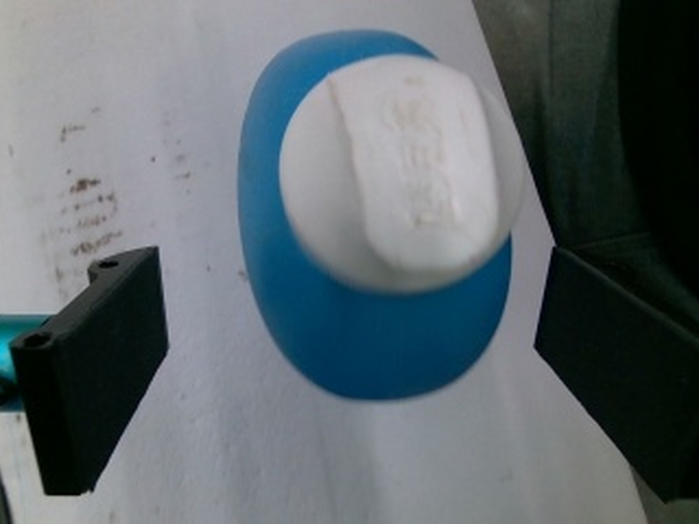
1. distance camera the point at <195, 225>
~24.9 cm
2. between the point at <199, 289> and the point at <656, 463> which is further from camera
the point at <199, 289>
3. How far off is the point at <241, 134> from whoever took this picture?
~25.9 cm
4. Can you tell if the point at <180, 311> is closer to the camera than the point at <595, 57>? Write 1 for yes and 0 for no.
1
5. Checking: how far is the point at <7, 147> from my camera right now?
~24.7 cm
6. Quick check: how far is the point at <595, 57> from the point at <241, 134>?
~28.7 cm
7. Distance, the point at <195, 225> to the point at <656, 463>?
~22.1 cm
